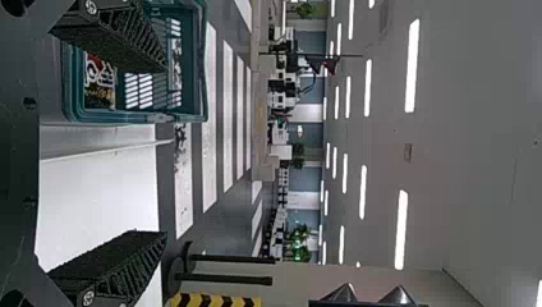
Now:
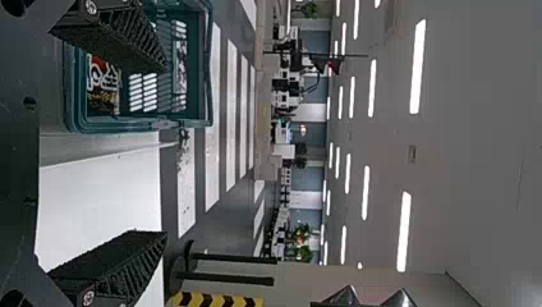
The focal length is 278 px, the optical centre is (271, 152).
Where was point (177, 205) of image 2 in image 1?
[174, 205]
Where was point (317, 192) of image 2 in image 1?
[315, 192]
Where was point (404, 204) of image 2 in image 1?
[401, 203]
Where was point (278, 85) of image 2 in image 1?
[274, 85]
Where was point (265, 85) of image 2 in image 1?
[261, 85]
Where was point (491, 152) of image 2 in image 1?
[485, 149]
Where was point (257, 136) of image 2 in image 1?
[254, 136]
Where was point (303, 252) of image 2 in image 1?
[302, 252]
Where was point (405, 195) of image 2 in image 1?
[402, 194]
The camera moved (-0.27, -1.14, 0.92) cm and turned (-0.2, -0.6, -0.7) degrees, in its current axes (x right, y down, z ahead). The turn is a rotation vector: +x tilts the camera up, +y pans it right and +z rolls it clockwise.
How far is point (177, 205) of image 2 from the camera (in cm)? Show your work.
Same point in image 1: (174, 205)
Lens distortion: small
Corrected for the turn = (174, 205) rotated by (0.2, 0.6, 0.7) degrees = (177, 203)
Shift in y = 203 - 205 = -2 px, too small to triangulate
Estimated depth: about 248.2 cm
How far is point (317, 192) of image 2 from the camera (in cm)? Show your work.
Same point in image 1: (315, 192)
Lens distortion: small
Corrected for the turn = (315, 192) rotated by (0.2, 0.6, 0.7) degrees = (317, 192)
Shift in x = 317 - 317 = 0 px, too small to triangulate
Estimated depth: about 1315.0 cm
